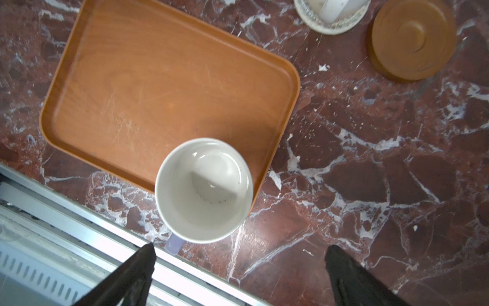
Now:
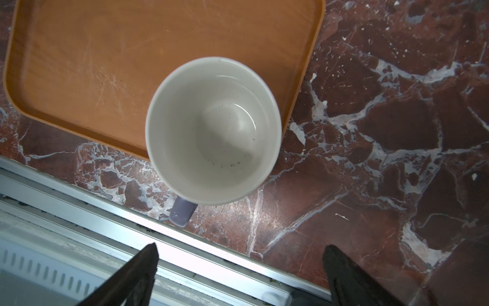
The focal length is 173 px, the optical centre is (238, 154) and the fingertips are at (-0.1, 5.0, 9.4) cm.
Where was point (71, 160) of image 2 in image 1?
[84, 185]
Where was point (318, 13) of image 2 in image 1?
[295, 90]
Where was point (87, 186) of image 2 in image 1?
[95, 207]
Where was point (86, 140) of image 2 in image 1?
[99, 169]
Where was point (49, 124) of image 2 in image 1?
[69, 153]
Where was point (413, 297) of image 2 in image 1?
out of view
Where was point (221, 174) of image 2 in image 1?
[210, 209]
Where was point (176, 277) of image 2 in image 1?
[163, 295]
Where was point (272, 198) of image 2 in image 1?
[251, 232]
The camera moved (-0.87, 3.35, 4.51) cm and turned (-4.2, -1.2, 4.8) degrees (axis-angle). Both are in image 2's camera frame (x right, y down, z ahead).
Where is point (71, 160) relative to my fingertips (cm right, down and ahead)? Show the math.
Match in image 1: (84, 185)
Lens distortion: small
With the camera's turn undone = (84, 185) rotated by (4.2, 1.2, -4.8) degrees = (95, 184)
Disparity in x = 95 − 71 = 24 px
Pixels from centre = 95 − 238 = -143 px
Depth = (focal length × move right − pixels from centre × move ahead) ÷ disparity = (173 × (-0.87) − (-143) × 4.51) ÷ 24 = (-150.51 − (-644.93)) ÷ 24 = 494.42 ÷ 24 = 20.6 cm
Right of the camera = (x − centre x) × depth ÷ focal length = (71 − 238) × 20.6 ÷ 173 = -19.9 cm
Down from the camera = (y − centre y) × depth ÷ focal length = (160 − 154) × 20.6 ÷ 173 = 0.7 cm
From the fingertips = (right, down, depth) − fingertips = (-19.9, 0.7, 20.6) − (-0.1, 5.0, 9.4) = (-19.8, -4.3, 11.2) cm
Would the fingertips close on that exact spot? no
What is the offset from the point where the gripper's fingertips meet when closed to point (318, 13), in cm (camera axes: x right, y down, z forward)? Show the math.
Match in image 1: (295, 90)
Lens distortion: small
With the camera's turn undone = (295, 90) rotated by (4.2, 1.2, -4.8) degrees = (295, 70)
Disparity in y = 70 − 13 = 57 px
Pixels from centre = 70 − 154 = -84 px
Depth = (focal length × move down − pixels from centre × move ahead) ÷ disparity = (173 × 3.35 − (-84) × 4.51) ÷ 57 = (579.55 − (-378.84)) ÷ 57 = 958.39 ÷ 57 = 16.8 cm
Right of the camera ≈ 7.9 cm
Down from the camera ≈ -12.8 cm
From the fingertips = (right, down, depth) − fingertips = (7.9, -12.8, 16.8) − (-0.1, 5.0, 9.4) = (8.0, -17.8, 7.4) cm
Would the fingertips close on that exact spot? no
